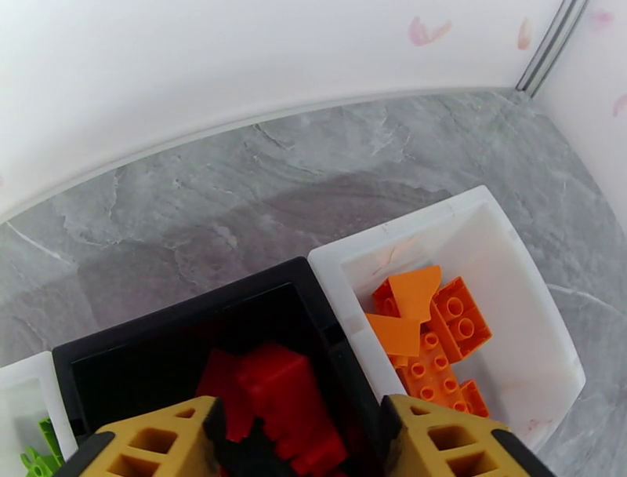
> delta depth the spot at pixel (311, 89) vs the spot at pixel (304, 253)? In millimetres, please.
71 millimeters
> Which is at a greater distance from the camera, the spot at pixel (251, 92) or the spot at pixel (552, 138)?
the spot at pixel (552, 138)
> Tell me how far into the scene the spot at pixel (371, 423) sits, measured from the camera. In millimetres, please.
109 millimeters
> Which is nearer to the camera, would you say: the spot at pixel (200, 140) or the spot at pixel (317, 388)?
the spot at pixel (317, 388)
